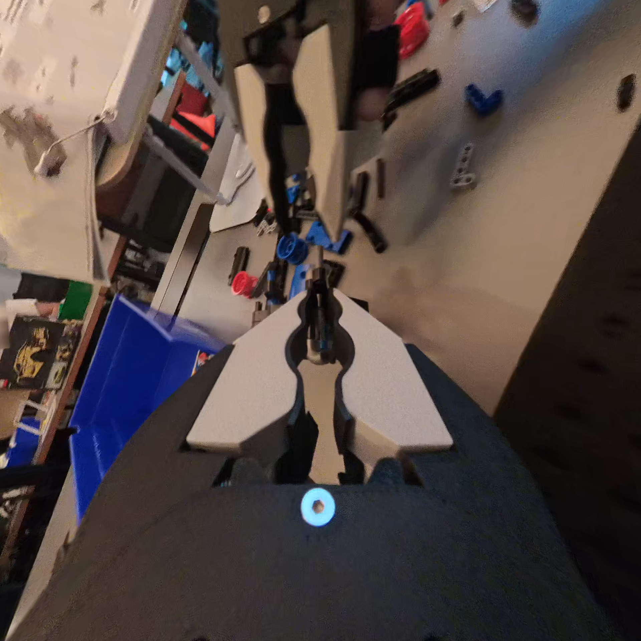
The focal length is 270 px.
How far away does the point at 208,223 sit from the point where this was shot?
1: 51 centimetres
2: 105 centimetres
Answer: 1
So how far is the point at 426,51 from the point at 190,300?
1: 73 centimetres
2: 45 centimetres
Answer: 2
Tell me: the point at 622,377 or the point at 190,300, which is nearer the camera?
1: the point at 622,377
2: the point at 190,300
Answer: 1
